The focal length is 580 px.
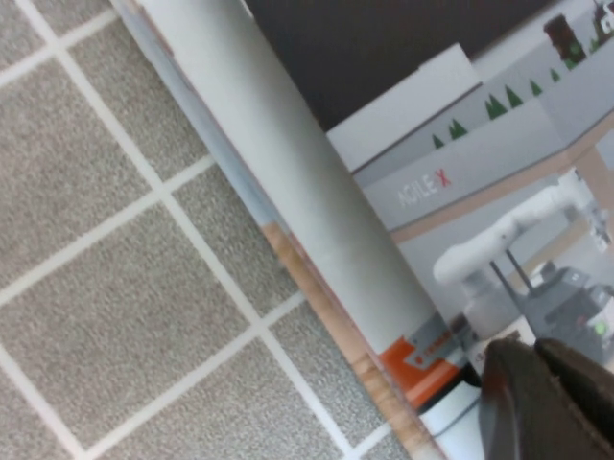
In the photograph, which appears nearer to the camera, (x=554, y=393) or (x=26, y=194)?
(x=554, y=393)

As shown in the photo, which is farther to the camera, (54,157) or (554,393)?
(54,157)

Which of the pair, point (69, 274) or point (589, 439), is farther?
point (69, 274)

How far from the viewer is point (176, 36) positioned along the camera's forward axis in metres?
0.131

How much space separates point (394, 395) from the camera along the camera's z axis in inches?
5.74

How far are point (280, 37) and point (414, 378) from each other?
8.8cm

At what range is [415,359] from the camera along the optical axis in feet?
0.469

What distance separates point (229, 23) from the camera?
13.5cm

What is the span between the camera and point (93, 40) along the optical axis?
0.138 m

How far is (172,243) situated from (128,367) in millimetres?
31

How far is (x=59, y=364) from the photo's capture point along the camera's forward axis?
0.436ft

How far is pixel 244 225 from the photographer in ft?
0.472

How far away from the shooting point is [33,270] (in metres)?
0.132

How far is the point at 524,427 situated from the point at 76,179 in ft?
0.351

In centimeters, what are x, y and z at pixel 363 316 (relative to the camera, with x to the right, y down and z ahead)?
(1.4, 1.9, 14.0)

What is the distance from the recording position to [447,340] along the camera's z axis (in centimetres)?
14.5

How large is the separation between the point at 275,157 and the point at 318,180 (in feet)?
0.038

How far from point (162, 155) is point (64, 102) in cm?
2.5

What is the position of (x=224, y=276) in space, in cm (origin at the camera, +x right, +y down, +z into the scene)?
(-1.9, 0.9, 14.2)

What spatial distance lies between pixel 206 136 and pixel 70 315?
0.052m

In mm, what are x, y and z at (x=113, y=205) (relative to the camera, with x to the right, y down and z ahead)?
(-45, -8, 137)
